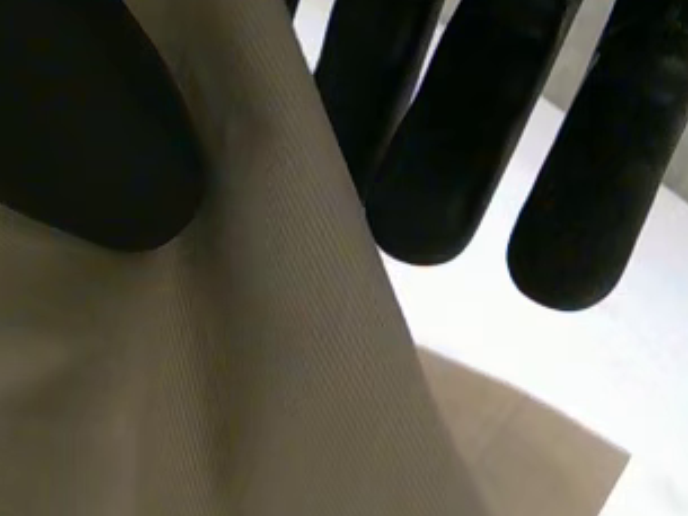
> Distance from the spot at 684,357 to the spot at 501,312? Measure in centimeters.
Straight-line distance, the spot at 501,312 to the spot at 684,357: 9.8 cm.
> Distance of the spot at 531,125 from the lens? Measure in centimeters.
The z-distance from the camera to the spot at 531,125 is 60.6 cm.
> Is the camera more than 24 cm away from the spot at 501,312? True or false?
True.
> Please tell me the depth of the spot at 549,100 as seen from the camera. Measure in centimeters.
The estimated depth of the spot at 549,100 from the camera is 67.4 cm.
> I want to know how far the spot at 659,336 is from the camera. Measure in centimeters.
The distance between the lens and the spot at 659,336 is 40.1 cm.
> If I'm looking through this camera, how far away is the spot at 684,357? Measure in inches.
The depth of the spot at 684,357 is 15.5 in.
